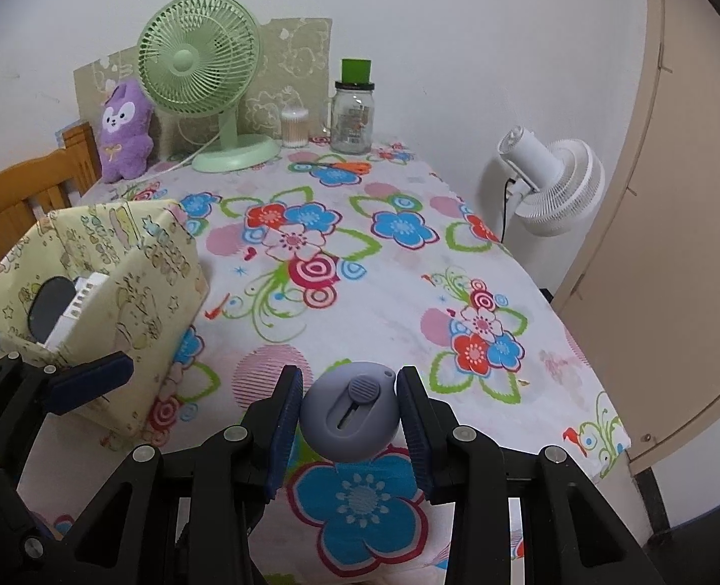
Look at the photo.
What is the direct line distance between the surface at (177, 168) and the surface at (521, 296)? Answer: 60.3 cm
What is the direct line distance between the surface at (480, 282) and the surface at (498, 201)? Answer: 68.9 cm
What is the direct line distance between the surface at (542, 355) and the surface at (339, 89)? Answer: 51.1 cm
the surface at (498, 201) further from lens than the surface at (177, 168)
Return a boolean. Answer: true
I'm checking: the surface at (339, 89) further than 80 cm from the camera? Return a boolean. Answer: false
How far is the surface at (521, 296) from where the picture was taken? Answer: 29.1 cm
distance from camera to the surface at (480, 282)? Answer: 30.0 cm
Next: the surface at (542, 355) or the surface at (404, 375), which is closer to the camera? Answer: the surface at (404, 375)
